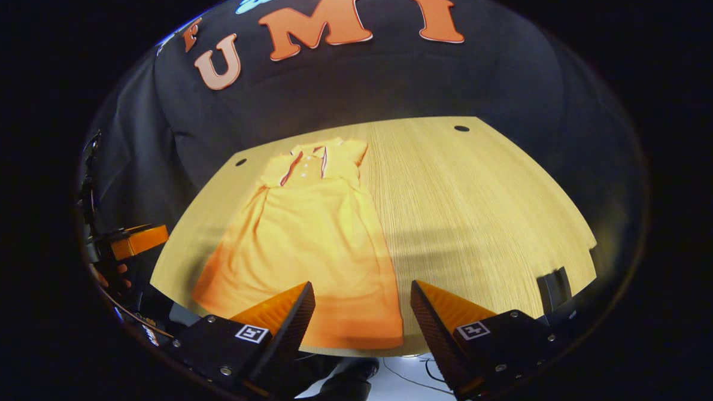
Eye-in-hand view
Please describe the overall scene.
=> A yellow and orange garment with short sleeves lies spread out on a light wood-grain table. Dark fabric hangs behind the table, with large orange and pale letters near the top of the view. The open jaws of a gripper, with orange inner parts and black-and-white markers, are visible in the foreground.
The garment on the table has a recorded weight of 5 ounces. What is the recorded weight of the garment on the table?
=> 5 ounces
What is the depth value of the table at (482, 211)?
=> Approximately 25.7 cm.
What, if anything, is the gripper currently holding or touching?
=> The gripper does not appear to be holding anything, as its jaws are open.
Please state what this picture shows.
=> The picture shows a wide-angle view of a yellow and orange garment laid out on a wooden table in front of an open gripper.
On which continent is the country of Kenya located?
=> Africa
